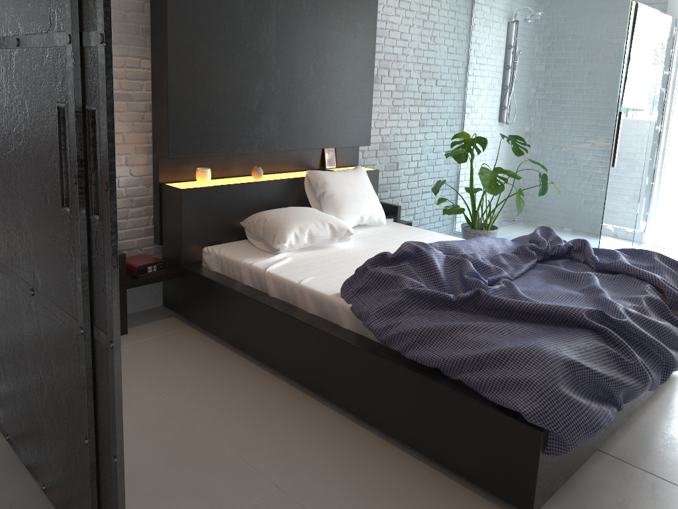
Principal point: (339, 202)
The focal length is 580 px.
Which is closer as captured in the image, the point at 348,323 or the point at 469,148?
the point at 348,323

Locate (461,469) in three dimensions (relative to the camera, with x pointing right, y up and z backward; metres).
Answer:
(0.43, -0.94, -2.05)

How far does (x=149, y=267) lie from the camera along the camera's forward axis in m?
3.17

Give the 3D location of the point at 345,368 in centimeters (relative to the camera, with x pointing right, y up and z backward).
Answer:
(3, -69, -242)

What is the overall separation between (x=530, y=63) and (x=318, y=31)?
2149mm

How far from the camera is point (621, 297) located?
7.97 ft

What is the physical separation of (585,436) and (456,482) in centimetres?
50

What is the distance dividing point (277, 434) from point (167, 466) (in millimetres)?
431

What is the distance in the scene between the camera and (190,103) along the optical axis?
328cm

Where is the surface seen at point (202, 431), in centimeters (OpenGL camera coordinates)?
(-54, -90, -231)

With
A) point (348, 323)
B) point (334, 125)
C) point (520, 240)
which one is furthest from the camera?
point (334, 125)

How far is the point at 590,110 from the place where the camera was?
15.5ft

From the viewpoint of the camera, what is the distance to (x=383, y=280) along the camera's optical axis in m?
2.51

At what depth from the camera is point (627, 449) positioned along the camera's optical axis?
7.60ft

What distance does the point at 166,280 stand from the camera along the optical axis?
323 cm

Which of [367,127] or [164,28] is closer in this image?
[164,28]

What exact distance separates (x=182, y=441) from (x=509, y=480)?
1201mm

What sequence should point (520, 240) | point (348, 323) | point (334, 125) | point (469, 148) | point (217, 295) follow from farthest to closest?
point (469, 148)
point (334, 125)
point (520, 240)
point (217, 295)
point (348, 323)

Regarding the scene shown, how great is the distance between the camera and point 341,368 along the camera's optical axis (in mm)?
2436

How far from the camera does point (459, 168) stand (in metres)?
5.66

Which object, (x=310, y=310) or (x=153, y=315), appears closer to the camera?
(x=310, y=310)

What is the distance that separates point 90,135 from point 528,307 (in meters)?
1.64

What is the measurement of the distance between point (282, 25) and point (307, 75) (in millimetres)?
372
